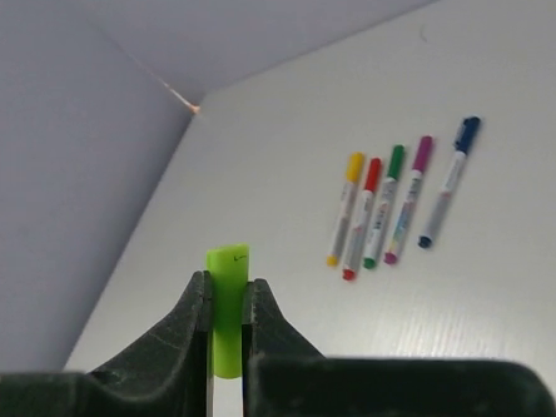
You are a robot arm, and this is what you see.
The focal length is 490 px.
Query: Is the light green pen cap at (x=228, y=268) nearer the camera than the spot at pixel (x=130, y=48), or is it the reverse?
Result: light green pen cap at (x=228, y=268)
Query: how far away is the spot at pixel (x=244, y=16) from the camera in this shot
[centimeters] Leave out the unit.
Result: 76.9
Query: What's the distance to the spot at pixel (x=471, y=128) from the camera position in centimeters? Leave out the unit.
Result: 47.3
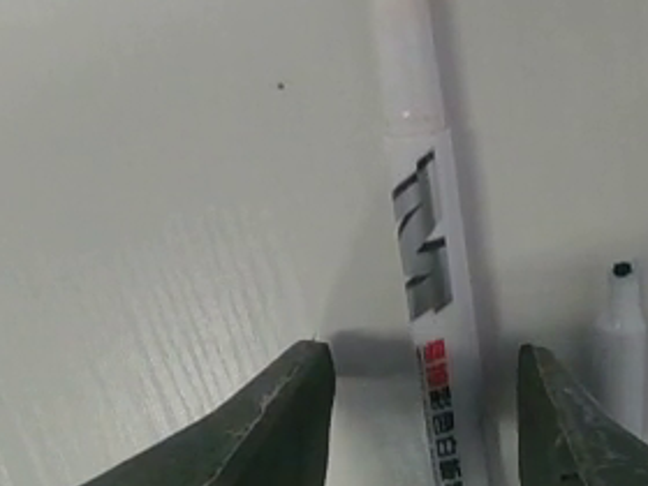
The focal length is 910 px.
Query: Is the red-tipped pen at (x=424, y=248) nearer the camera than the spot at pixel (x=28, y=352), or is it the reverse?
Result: red-tipped pen at (x=424, y=248)
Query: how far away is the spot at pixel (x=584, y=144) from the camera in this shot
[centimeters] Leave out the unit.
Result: 13.2
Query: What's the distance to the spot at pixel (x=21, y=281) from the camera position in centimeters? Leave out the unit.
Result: 16.2
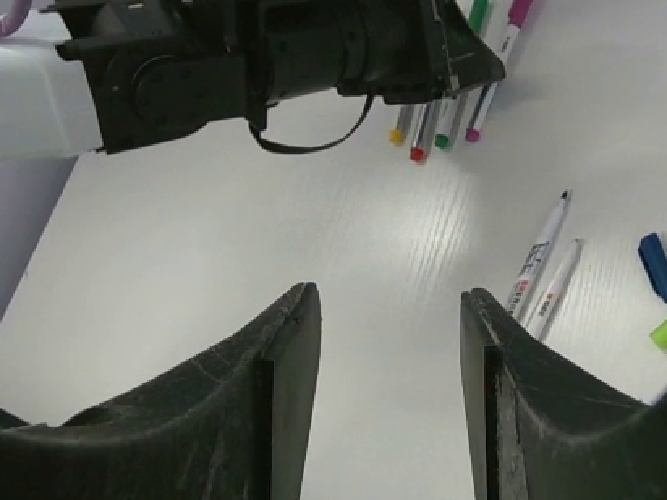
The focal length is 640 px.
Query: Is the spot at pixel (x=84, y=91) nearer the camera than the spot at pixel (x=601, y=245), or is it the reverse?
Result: spot at pixel (x=84, y=91)
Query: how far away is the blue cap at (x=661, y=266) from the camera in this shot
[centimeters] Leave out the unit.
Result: 35.1
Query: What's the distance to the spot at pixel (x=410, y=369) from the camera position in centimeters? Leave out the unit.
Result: 43.5
